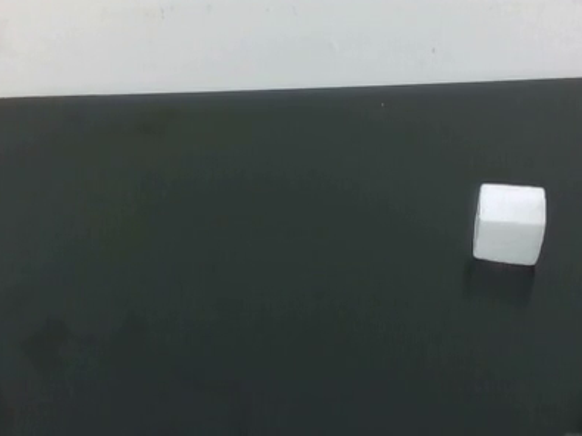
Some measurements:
Question: Please determine whether the surface at (31, 167) is closer to the camera than the white cube seen at (509, 223).
Options: No | Yes
Answer: No

Question: Please determine whether the surface at (173, 108) is closer to the camera than the surface at (292, 211).
Options: Yes | No
Answer: No

Question: Please determine whether the surface at (72, 150) is closer to the camera than the surface at (535, 252).
Options: No | Yes
Answer: No

Question: Please determine whether the surface at (37, 128) is closer to the camera than the surface at (84, 220).
Options: Yes | No
Answer: No

Question: Any idea how far the surface at (535, 252) is from the white cube seen at (509, 223)?
Options: 5.9 cm | 3.6 cm | 2.2 cm | 9.7 cm
Answer: 2.2 cm

